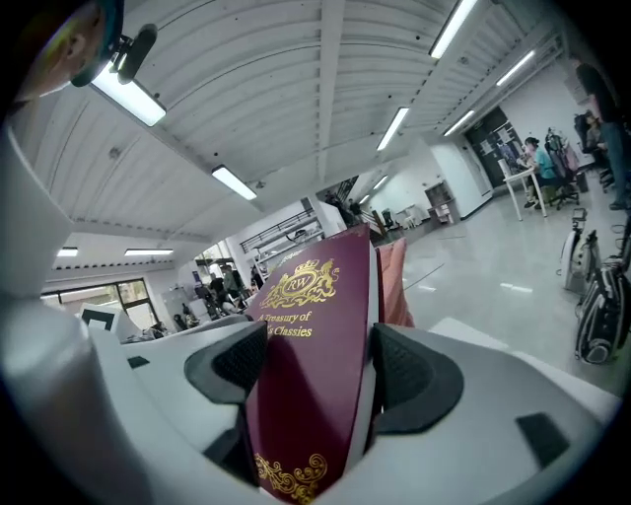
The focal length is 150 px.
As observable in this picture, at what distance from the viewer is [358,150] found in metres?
3.32

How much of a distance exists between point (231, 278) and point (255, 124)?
171.20 inches

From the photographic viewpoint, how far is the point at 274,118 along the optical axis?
5.282ft

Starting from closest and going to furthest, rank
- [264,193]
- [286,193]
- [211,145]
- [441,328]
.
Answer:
[441,328], [211,145], [264,193], [286,193]

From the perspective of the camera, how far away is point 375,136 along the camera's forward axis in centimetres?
292.0

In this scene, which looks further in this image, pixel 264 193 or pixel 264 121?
pixel 264 193

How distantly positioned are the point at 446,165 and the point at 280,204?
16.243 feet

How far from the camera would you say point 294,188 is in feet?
13.14

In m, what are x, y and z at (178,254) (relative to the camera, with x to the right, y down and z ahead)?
(-4.549, 0.201, 3.826)

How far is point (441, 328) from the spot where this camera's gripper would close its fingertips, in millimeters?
797

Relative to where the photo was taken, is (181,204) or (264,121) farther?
(181,204)

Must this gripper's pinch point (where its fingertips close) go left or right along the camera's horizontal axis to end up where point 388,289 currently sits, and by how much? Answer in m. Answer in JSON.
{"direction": "right", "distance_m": 0.381}

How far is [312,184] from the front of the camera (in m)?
4.10

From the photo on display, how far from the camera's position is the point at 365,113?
2.10m

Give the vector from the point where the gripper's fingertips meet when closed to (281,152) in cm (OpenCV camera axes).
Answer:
(-65.5, -178.7, 226.6)

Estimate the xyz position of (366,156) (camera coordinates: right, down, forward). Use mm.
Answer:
(1370, -2647, 3769)

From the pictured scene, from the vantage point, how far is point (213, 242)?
400.2 centimetres

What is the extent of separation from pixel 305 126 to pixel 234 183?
1.44 meters

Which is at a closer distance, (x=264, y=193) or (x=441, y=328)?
(x=441, y=328)

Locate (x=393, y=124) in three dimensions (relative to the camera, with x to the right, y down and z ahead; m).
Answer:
(1.323, -2.176, 2.000)

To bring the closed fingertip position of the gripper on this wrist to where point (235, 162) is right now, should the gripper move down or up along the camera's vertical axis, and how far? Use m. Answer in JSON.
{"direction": "up", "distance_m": 1.456}

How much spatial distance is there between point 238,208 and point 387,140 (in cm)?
375.7

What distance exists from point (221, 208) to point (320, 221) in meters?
2.52

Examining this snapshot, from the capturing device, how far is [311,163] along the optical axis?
313.8 cm

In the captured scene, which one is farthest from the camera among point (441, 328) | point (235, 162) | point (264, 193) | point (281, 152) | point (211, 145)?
point (264, 193)

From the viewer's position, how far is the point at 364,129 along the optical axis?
257.7cm

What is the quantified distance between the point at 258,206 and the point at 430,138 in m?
5.33
